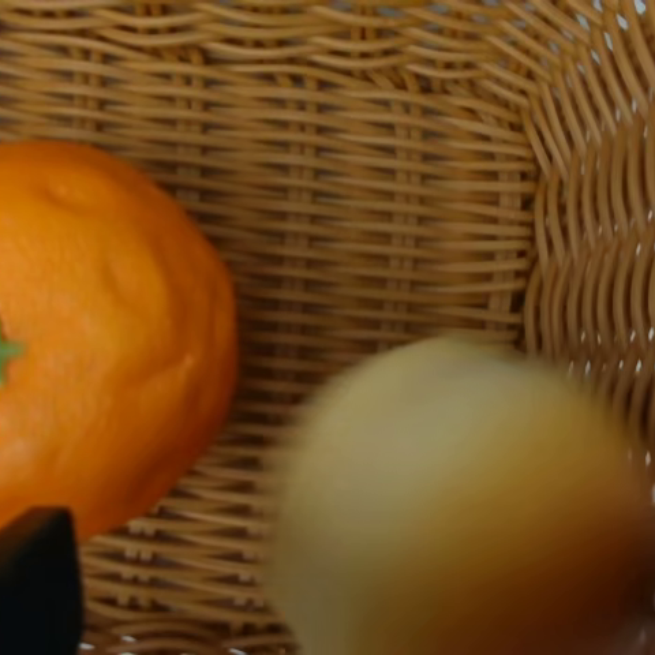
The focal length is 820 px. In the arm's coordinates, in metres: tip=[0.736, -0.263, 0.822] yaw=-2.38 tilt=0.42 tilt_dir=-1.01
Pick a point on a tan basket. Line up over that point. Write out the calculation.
Tan basket: pixel (360, 205)
Where the gripper would land: (368, 524)
Error right in the picture ≈ 0.006 m
Error up in the picture ≈ 0.065 m
Picture right, in the arm's axes = (cos(yaw), sin(yaw)) = (cos(-2.38), sin(-2.38)) = (-0.724, -0.690)
Picture up, in the arm's axes = (-sin(yaw), cos(yaw)) = (0.690, -0.724)
Move = error right × picture right + error up × picture up = 0.006 × (-0.724, -0.690) + 0.065 × (0.690, -0.724) = (0.041, -0.051) m
Goal = tip + move = (0.736, -0.263) + (0.041, -0.051) = (0.777, -0.314) m
Length of the move = √(0.041² + (-0.051)²) = 0.065 m
Lined up before the move (within 0.02 m)? 0.065 ≥ 0.02, so no
